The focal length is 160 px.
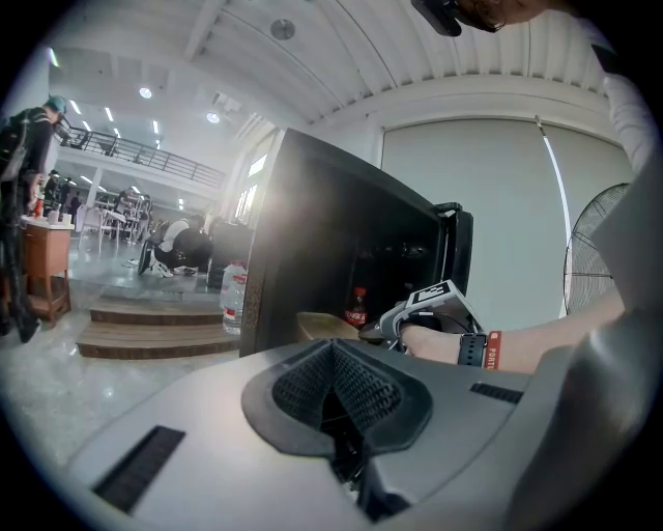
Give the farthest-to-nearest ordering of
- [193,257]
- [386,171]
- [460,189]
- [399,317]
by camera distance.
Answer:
1. [193,257]
2. [386,171]
3. [460,189]
4. [399,317]

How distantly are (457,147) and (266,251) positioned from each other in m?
2.10

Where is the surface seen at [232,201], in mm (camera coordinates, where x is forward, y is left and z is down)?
(4696, 3431, -2170)

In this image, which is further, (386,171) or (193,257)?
(193,257)

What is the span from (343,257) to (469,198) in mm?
1465

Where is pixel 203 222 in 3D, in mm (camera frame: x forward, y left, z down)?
(2226, 2218, -725)

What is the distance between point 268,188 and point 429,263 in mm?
358

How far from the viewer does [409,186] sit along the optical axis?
147.7cm

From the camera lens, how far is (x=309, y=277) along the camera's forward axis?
544 millimetres

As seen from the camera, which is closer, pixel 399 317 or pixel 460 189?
pixel 399 317

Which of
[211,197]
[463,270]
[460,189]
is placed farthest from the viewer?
[211,197]

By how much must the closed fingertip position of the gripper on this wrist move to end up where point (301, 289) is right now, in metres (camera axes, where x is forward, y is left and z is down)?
(0.428, 0.112, 0.036)

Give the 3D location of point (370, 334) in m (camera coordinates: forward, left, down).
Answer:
(0.244, -0.064, 0.117)

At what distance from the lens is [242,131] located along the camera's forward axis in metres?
4.33

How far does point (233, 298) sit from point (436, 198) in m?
2.21

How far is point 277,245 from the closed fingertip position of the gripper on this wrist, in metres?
0.13

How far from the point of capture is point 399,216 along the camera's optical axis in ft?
1.06

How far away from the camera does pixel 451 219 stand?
0.31 m

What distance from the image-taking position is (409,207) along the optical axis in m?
0.29

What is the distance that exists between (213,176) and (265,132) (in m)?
2.44

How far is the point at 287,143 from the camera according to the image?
18.1 cm

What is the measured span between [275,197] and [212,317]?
5.817 ft

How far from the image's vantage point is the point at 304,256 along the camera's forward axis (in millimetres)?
528

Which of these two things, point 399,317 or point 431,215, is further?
point 431,215

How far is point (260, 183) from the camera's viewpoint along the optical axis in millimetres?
3457

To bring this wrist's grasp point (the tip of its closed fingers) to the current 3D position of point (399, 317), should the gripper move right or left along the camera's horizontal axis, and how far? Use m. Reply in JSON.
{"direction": "right", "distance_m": 0.075}

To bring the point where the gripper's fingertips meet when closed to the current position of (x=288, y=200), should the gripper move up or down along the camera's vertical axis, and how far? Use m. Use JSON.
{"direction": "up", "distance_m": 0.136}
